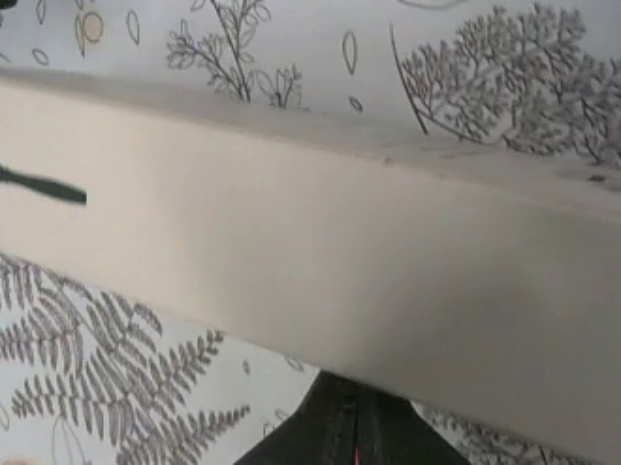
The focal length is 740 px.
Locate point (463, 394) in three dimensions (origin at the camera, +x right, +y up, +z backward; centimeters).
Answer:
(2.2, -2.3, -10.1)

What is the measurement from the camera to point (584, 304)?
0.299 ft

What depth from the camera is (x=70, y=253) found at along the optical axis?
5.35 inches

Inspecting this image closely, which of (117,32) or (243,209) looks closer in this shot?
(243,209)

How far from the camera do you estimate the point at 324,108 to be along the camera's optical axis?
0.555ft

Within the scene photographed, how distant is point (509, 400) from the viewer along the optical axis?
98 millimetres

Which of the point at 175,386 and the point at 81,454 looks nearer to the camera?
the point at 175,386

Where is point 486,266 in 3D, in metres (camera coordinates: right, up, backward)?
(0.024, -0.005, -0.097)

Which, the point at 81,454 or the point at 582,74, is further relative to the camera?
the point at 81,454

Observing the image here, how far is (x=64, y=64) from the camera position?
208 mm

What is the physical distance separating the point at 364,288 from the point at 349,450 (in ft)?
0.080

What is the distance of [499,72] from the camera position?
0.485 feet

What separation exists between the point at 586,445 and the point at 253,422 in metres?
0.114

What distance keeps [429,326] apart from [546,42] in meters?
0.070

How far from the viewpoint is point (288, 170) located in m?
0.111

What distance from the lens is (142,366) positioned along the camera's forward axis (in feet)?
0.688

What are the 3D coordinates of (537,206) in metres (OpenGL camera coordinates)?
(0.029, 0.003, -0.093)

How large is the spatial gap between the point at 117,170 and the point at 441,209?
0.058 m

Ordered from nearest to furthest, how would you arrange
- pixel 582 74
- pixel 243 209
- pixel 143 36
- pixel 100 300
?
pixel 243 209 → pixel 582 74 → pixel 143 36 → pixel 100 300

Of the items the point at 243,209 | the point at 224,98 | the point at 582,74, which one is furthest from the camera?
the point at 224,98

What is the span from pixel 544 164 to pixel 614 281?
0.043 metres

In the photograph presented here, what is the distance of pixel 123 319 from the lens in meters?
0.211

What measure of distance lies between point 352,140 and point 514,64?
0.148 feet
